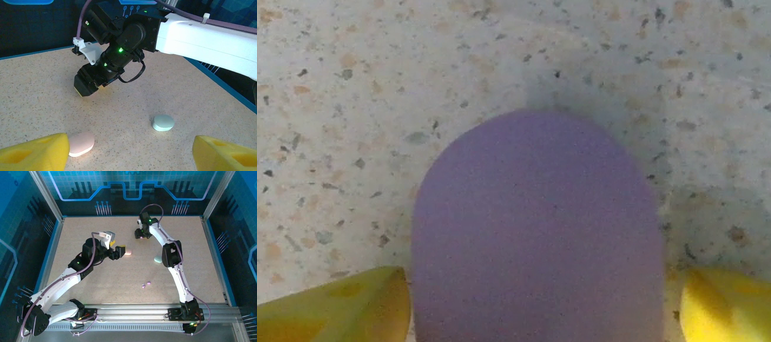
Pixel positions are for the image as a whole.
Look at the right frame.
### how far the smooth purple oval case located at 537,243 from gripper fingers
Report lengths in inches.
Around 1.0 in, I'd say.

